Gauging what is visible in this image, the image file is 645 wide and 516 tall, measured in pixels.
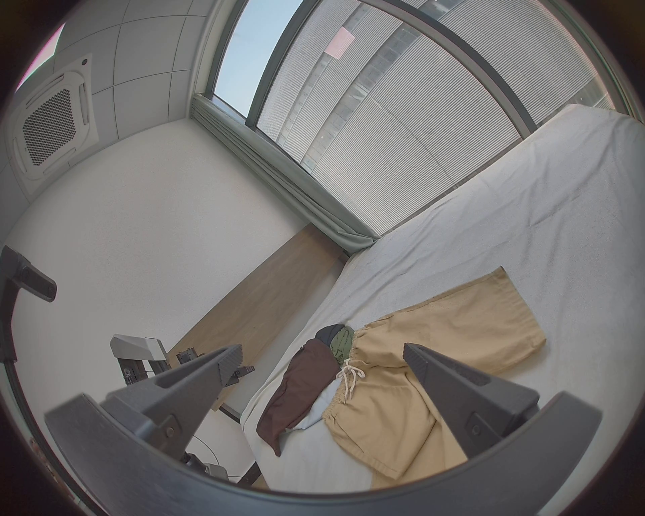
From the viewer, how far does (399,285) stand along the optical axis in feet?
2.047

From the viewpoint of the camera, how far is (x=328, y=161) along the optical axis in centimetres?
128.0

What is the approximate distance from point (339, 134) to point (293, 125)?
437 millimetres

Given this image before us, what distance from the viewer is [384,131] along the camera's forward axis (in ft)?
3.134

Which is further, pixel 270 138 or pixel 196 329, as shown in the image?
pixel 270 138

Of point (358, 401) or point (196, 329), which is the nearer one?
point (358, 401)

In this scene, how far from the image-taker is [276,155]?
50.24 inches

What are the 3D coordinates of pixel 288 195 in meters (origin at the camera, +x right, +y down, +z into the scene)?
(-0.278, -0.532, 1.399)

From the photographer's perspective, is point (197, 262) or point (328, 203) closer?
point (197, 262)

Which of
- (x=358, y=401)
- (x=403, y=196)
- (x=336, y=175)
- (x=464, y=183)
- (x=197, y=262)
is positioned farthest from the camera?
(x=336, y=175)

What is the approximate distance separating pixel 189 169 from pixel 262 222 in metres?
0.809

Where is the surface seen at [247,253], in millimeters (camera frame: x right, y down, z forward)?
(-522, -37, 1170)

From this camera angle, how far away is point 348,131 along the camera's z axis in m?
1.066

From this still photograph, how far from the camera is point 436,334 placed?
1.042ft

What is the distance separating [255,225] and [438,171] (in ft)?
4.443

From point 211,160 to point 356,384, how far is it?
6.133 feet

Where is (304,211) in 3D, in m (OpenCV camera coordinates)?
(-0.141, -0.388, 1.411)

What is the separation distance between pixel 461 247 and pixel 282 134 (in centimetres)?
157.3

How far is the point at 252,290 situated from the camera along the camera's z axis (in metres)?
1.053

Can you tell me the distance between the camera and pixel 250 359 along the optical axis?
0.858 meters

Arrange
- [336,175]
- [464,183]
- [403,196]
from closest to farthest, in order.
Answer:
[464,183]
[403,196]
[336,175]

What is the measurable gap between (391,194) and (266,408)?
4.615ft

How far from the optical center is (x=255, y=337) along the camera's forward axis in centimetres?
93.1
